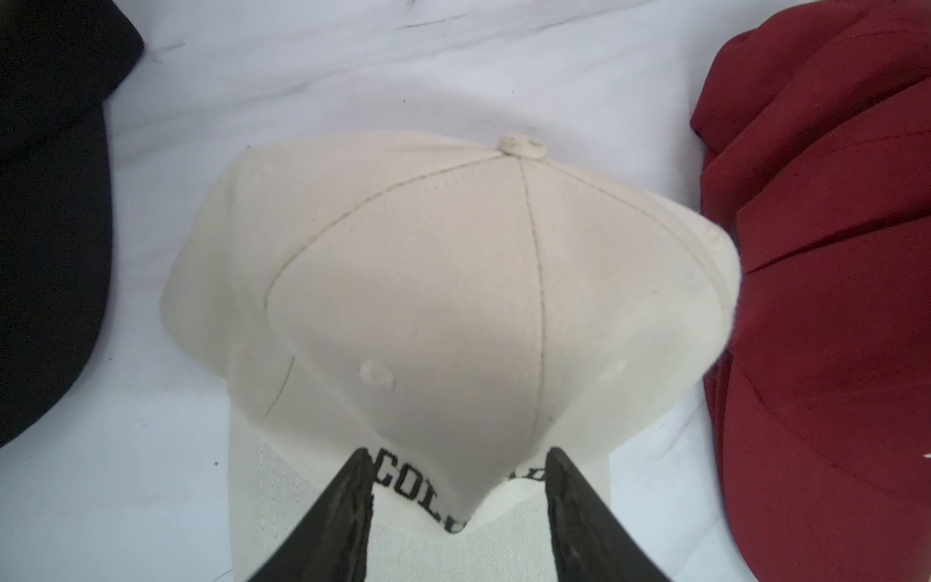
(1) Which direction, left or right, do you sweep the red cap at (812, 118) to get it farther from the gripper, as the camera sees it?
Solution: right
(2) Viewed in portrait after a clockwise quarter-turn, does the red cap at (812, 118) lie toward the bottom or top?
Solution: bottom
